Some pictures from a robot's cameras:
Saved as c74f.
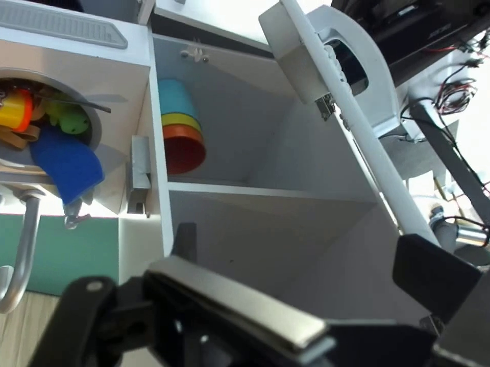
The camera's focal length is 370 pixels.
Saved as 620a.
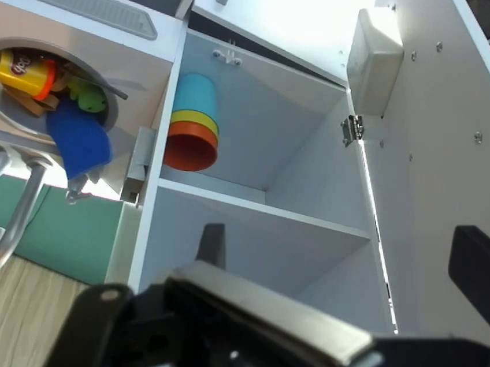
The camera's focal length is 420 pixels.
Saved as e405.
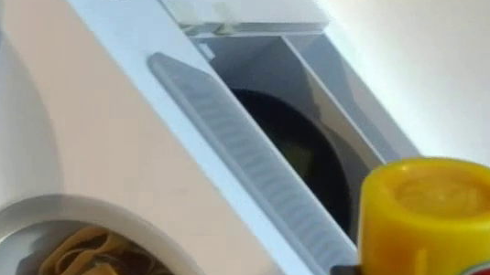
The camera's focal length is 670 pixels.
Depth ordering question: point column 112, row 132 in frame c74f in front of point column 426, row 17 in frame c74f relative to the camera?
yes
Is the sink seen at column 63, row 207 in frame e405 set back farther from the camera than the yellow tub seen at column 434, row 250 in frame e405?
yes
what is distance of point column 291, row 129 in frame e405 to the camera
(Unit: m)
roughly 0.51 meters
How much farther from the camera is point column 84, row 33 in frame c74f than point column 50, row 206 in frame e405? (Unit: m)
0.08 meters
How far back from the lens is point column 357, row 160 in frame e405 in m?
roughly 0.52 meters
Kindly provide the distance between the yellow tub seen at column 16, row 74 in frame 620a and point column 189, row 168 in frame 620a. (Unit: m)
roughly 0.23 meters
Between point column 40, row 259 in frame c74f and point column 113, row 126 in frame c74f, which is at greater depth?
point column 40, row 259 in frame c74f
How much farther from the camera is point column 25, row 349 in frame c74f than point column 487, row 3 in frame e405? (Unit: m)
0.84 meters
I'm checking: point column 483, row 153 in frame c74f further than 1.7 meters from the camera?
yes
